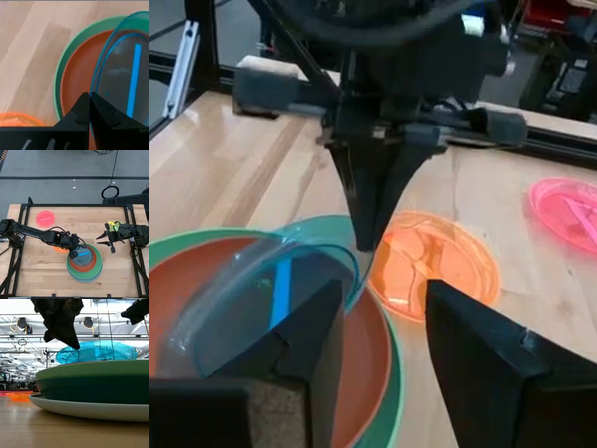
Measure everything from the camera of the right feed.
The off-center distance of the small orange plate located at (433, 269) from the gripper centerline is 84 millimeters to the right.
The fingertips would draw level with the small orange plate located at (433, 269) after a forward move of 291 millimeters.
